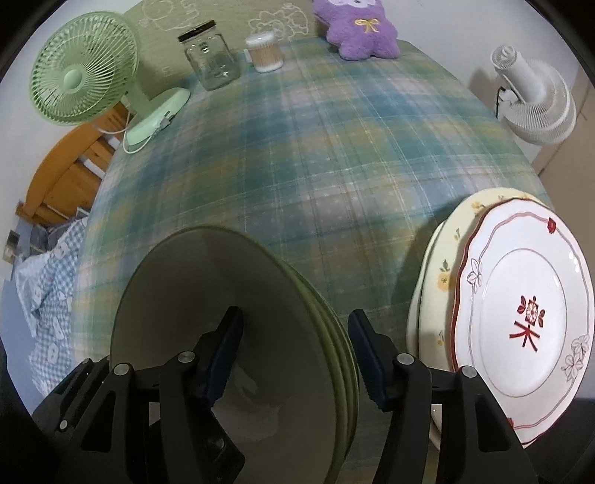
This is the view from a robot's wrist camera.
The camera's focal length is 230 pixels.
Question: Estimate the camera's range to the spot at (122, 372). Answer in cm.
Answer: The camera is 5.9 cm from the spot at (122, 372).

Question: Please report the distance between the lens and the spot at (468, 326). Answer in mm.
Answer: Maybe 95 mm.

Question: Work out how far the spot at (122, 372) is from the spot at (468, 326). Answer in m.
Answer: 0.163 m or so.

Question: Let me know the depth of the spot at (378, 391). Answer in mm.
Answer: The camera is 65 mm from the spot at (378, 391).

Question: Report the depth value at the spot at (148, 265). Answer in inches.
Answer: Roughly 3.8 in from the viewpoint.

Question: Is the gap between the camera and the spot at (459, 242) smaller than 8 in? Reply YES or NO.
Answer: YES.

